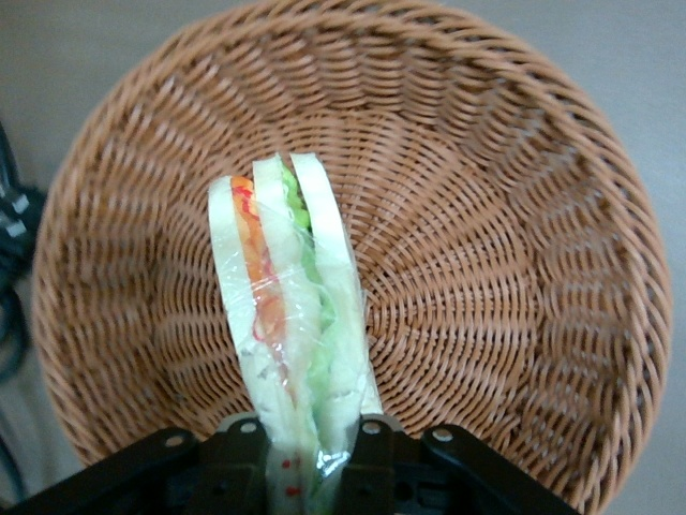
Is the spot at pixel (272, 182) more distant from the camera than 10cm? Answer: yes
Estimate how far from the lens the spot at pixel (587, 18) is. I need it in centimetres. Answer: ~21.2cm
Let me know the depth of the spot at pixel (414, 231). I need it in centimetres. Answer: ~21.7cm
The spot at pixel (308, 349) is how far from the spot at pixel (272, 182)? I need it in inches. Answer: ~2.6in
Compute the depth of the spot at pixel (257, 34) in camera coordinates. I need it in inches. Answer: ~7.0in
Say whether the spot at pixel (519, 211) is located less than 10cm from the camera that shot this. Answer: no
